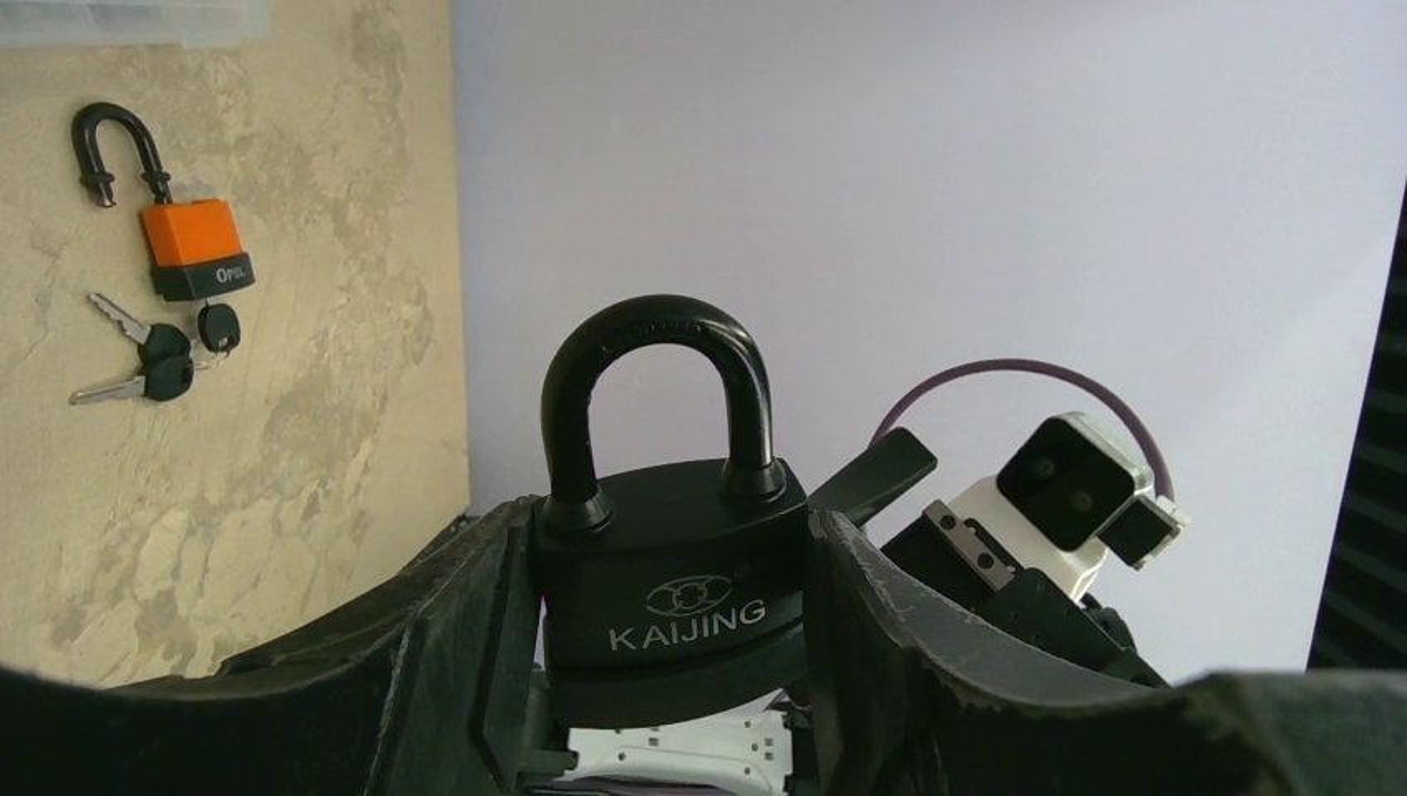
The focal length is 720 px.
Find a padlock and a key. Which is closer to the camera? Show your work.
Padlock: at (671, 539), depth ≈ 12.7 cm
Key: at (163, 380), depth ≈ 32.1 cm
Comparison: 12.7 < 32.1
Closer: padlock
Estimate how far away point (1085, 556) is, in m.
0.273
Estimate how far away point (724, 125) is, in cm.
70.9
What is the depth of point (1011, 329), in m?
0.731
